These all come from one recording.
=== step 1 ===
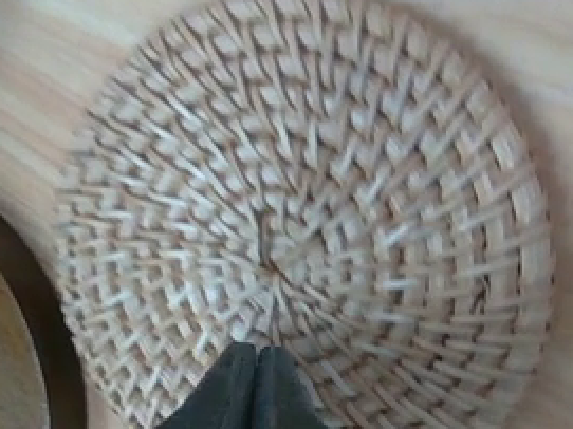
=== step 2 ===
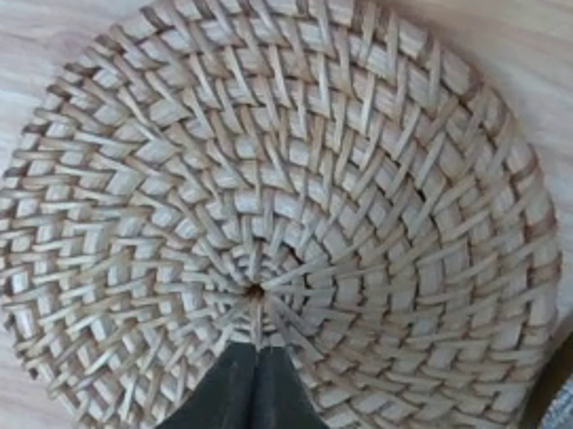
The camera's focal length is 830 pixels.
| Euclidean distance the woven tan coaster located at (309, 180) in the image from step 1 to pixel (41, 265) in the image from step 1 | 7 cm. |
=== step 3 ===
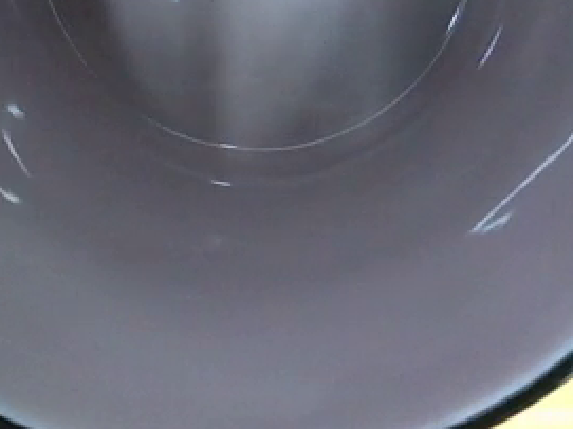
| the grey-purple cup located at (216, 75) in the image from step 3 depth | 15 cm. |
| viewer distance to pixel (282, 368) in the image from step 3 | 10 cm. |
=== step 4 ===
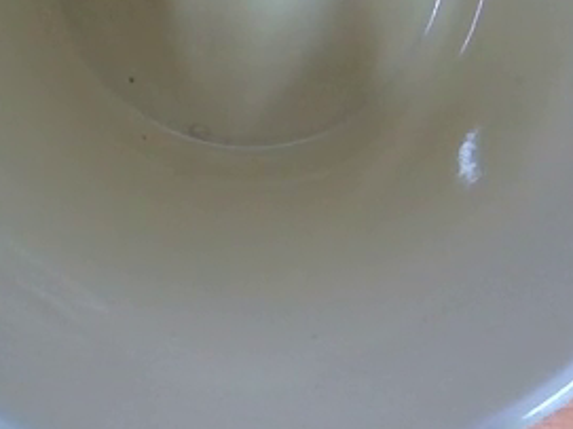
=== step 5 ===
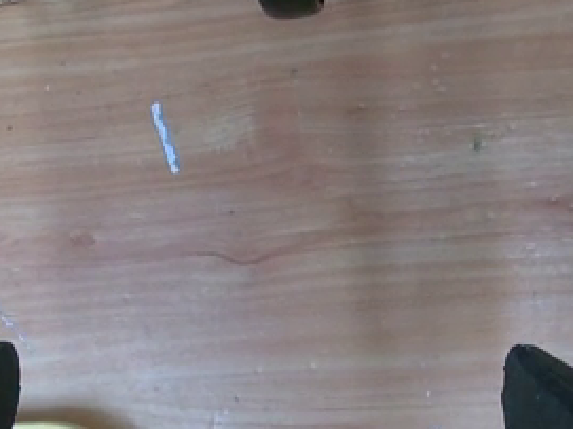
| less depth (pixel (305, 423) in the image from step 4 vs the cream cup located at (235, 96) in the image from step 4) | Pixel (305, 423) in the image from step 4. |
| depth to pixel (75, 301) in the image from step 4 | 9 cm. |
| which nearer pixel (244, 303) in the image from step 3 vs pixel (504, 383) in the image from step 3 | Pixel (504, 383) in the image from step 3. |
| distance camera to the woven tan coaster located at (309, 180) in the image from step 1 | 15 cm. |
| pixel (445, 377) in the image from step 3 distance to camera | 9 cm. |
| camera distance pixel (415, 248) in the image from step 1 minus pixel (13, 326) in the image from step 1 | -3 cm. |
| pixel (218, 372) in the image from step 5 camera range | 29 cm. |
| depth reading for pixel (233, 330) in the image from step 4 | 9 cm. |
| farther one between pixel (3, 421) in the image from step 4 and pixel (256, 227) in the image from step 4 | Pixel (256, 227) in the image from step 4. |
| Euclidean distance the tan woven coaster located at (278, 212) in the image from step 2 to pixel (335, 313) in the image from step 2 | 2 cm. |
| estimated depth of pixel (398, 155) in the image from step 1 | 15 cm. |
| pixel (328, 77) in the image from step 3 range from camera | 15 cm. |
